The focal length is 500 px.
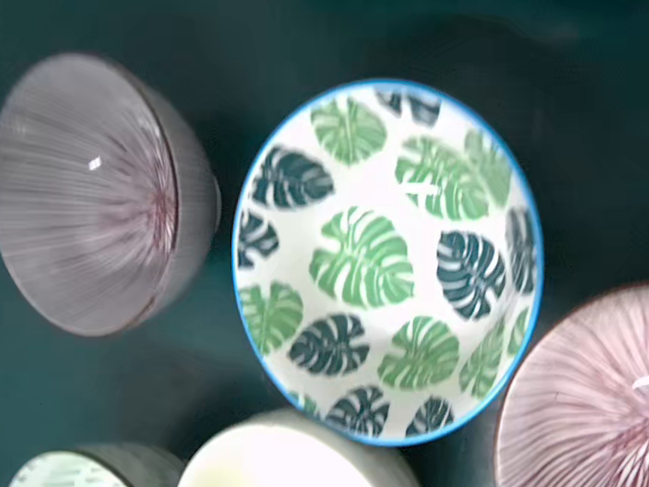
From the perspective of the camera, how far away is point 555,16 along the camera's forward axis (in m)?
0.202

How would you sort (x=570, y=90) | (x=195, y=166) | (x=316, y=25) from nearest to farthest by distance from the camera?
1. (x=570, y=90)
2. (x=195, y=166)
3. (x=316, y=25)

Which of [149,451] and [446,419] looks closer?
[446,419]

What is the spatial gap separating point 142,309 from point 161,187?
7.0 cm

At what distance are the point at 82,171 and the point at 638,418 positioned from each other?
285mm

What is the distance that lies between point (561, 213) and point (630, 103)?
4.9cm

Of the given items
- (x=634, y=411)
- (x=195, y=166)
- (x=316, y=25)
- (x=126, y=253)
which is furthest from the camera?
(x=126, y=253)

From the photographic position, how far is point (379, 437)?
0.608 ft

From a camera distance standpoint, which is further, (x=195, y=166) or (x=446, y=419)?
(x=195, y=166)

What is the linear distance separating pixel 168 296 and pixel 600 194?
0.196 m

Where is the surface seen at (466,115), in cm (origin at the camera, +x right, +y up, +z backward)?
(4.8, 4.0, -16.5)

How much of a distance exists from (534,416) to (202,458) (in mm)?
138

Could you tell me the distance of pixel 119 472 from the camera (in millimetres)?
252

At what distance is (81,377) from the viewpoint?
0.348 m

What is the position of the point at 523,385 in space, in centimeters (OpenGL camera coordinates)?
(6.8, -4.5, -16.0)

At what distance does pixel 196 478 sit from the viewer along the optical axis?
0.225 m

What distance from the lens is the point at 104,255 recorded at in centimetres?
28.3

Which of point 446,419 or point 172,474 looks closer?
point 446,419

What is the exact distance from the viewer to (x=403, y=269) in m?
0.226

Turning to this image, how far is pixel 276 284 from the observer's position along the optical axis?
219mm

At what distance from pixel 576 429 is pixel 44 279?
0.832 feet

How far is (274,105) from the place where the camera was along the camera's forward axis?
272mm

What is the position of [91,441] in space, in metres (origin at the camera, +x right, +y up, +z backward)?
(-0.139, -0.116, -0.347)
